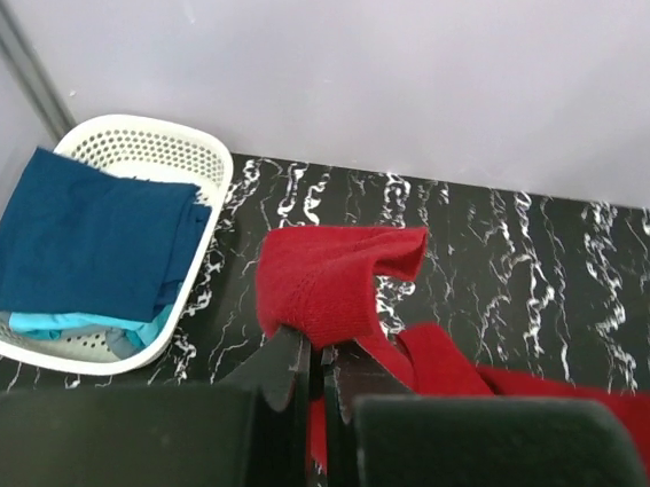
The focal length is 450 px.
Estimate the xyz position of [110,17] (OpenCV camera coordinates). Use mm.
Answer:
(-257, -271, 541)

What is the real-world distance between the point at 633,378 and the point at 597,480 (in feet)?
2.386

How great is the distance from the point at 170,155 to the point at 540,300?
0.592 metres

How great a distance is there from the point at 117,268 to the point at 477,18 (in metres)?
0.500

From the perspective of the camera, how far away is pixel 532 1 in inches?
18.87

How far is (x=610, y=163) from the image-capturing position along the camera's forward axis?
0.676 metres

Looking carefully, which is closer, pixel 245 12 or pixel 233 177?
pixel 245 12

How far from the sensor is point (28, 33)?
0.570 metres

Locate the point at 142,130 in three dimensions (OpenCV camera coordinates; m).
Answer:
(-0.265, -0.165, 0.652)

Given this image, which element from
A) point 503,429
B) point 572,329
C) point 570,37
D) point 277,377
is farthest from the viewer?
point 572,329

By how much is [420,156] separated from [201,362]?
1.459ft

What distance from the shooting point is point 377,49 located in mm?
548

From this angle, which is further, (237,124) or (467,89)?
(237,124)

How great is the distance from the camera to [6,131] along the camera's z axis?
0.590 m

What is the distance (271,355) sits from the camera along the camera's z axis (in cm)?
9.5

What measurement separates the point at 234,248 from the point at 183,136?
0.175 m

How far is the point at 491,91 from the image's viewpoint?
584 millimetres

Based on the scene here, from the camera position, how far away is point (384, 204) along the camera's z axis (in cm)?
71.5

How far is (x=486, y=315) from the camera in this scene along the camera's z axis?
0.633 m

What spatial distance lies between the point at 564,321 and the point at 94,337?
643 millimetres

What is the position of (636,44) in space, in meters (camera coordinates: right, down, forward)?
(0.354, -0.226, 0.508)

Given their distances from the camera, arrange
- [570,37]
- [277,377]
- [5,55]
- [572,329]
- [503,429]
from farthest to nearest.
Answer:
[572,329] > [5,55] > [570,37] > [277,377] > [503,429]

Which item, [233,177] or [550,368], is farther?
[233,177]
